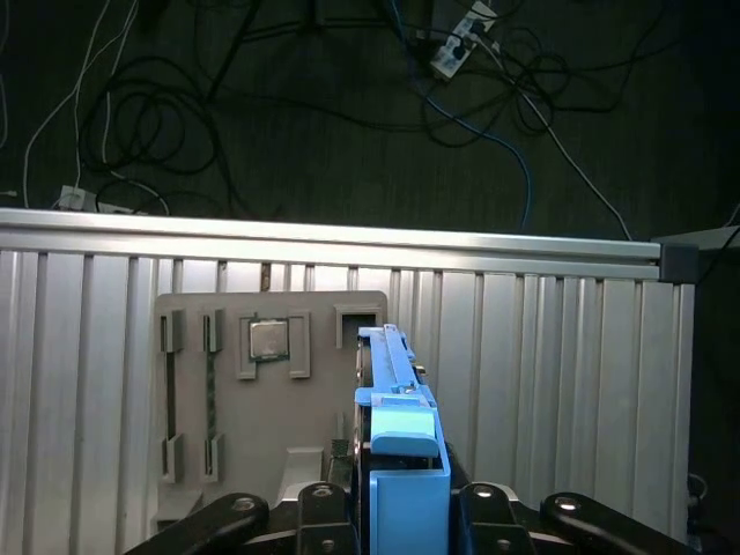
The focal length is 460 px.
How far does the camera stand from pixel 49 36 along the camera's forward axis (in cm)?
121.5

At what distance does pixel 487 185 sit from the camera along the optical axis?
1.283 m

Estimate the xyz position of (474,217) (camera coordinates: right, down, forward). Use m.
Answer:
(0.293, -0.184, 1.282)

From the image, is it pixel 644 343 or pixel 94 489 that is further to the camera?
pixel 644 343

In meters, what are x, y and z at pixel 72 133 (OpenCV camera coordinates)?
(-0.798, -0.402, 1.213)

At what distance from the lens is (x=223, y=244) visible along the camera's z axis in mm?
416

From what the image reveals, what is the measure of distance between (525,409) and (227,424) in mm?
276

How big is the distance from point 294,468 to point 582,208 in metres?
1.191

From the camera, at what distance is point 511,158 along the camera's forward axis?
4.223 ft

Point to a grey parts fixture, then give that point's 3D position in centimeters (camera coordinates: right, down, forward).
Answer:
(232, 383), at (-12.2, 8.9, 40.6)

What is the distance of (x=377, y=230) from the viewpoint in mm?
424

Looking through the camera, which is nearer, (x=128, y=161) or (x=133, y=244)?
(x=133, y=244)

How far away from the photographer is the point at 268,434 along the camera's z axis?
1.337 ft

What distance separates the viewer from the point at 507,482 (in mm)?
429

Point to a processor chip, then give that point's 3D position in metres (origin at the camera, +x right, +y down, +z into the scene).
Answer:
(268,338), at (-0.089, 0.048, 0.401)

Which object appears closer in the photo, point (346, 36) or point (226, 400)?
point (226, 400)

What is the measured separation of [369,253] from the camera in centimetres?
42.5

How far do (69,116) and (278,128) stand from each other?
0.556 metres

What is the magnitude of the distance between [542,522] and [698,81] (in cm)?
165.1

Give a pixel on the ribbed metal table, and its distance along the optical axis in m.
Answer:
[555, 348], 0.436 m

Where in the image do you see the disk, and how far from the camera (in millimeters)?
(405, 464), 119 millimeters
